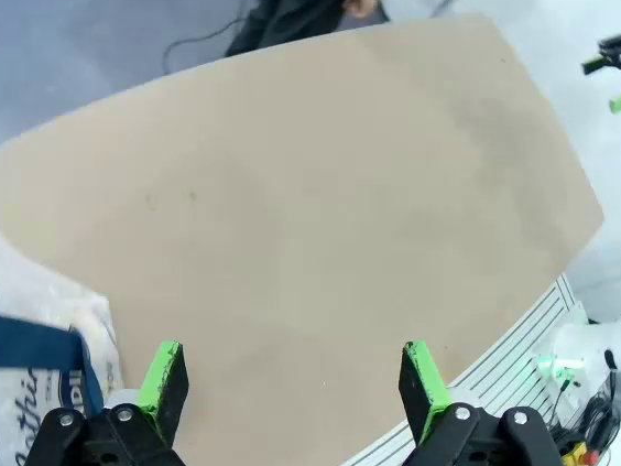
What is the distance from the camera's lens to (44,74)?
4.442 feet

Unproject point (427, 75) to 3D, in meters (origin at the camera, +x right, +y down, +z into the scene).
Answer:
(0.224, -0.302, 0.699)

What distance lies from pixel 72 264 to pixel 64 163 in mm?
139

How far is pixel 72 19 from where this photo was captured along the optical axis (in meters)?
1.455

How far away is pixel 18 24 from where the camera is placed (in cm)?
136.7

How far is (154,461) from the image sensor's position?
0.253 ft

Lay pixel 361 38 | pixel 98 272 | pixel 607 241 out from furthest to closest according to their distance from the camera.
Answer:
pixel 607 241
pixel 361 38
pixel 98 272

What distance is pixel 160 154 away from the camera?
50.5 cm

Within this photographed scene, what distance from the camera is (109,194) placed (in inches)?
18.57

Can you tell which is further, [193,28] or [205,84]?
[193,28]

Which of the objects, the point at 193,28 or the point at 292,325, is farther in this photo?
the point at 193,28

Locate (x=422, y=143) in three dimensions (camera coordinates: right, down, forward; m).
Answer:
(0.189, -0.152, 0.646)

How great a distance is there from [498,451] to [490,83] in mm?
842

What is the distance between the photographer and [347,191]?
1.883 feet

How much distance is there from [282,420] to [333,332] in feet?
0.438

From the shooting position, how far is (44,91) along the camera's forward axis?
133.8 centimetres

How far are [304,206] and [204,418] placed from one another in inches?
12.16

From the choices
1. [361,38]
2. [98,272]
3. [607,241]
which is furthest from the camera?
[607,241]

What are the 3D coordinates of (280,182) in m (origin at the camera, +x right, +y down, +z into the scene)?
(-0.042, -0.070, 0.546)

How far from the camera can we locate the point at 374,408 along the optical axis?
1.653 feet

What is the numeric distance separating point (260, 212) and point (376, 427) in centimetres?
33.6

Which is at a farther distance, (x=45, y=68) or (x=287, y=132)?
(x=45, y=68)

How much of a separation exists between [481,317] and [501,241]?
146mm
